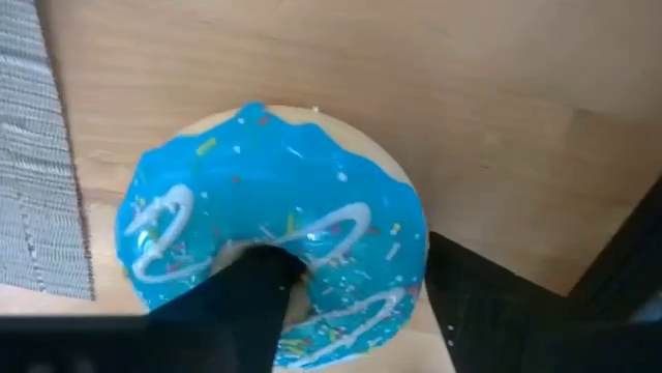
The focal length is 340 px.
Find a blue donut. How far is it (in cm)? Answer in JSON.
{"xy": [274, 233], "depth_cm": 7.5}
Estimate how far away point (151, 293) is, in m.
0.085
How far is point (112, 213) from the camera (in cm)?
11.4
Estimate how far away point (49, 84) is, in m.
0.093
